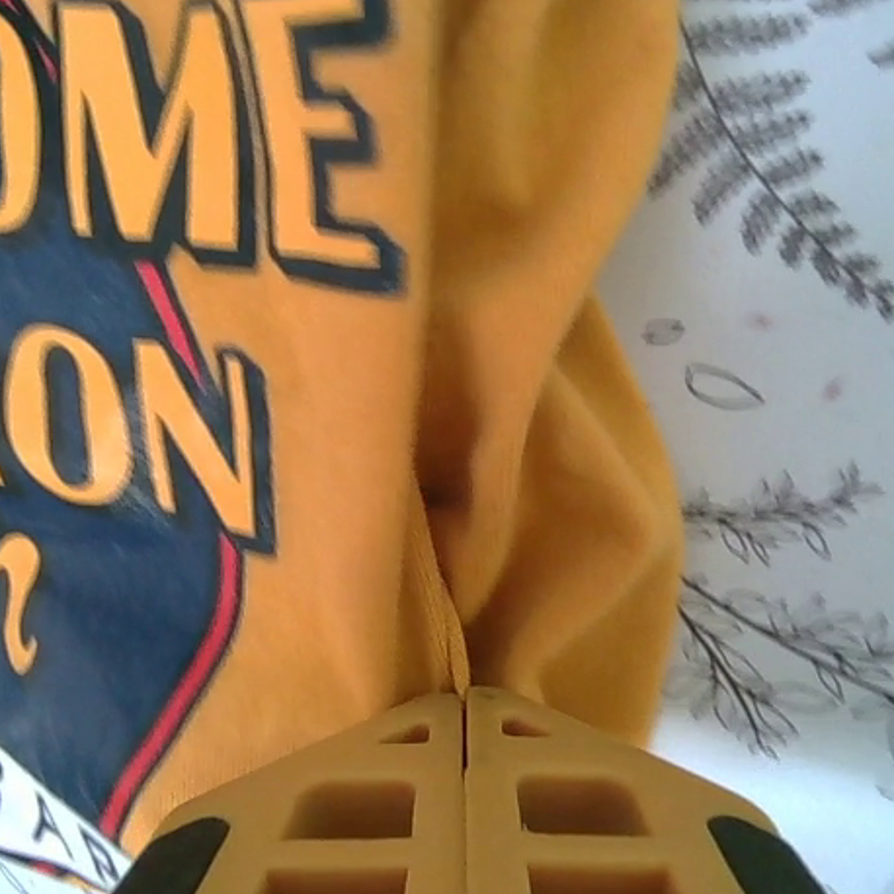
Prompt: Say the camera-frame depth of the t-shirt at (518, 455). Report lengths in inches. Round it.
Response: 3

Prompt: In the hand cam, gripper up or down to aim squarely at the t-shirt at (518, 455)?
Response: up

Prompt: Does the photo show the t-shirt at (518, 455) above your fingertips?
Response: yes

